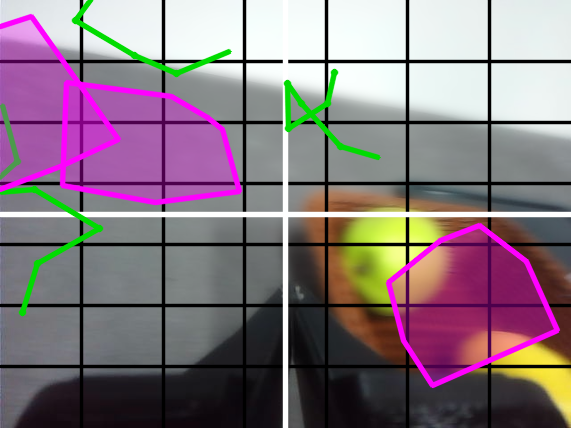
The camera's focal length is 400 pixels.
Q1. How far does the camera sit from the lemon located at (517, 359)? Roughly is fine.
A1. 22 cm

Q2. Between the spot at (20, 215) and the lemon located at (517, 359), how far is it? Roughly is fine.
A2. 34 cm

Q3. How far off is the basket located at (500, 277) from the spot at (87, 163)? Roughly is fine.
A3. 38 cm

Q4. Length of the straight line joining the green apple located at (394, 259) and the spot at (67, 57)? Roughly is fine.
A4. 58 cm

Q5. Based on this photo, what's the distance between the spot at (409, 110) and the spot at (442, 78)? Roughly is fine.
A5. 8 cm

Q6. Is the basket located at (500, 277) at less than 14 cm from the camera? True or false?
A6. false

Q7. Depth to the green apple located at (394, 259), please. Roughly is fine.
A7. 25 cm

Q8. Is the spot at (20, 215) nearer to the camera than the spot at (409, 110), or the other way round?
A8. the spot at (20, 215)

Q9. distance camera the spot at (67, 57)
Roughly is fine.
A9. 60 cm

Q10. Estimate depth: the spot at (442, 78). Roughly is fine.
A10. 78 cm

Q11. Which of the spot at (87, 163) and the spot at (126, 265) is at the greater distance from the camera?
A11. the spot at (87, 163)

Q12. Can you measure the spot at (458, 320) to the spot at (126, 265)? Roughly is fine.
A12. 25 cm

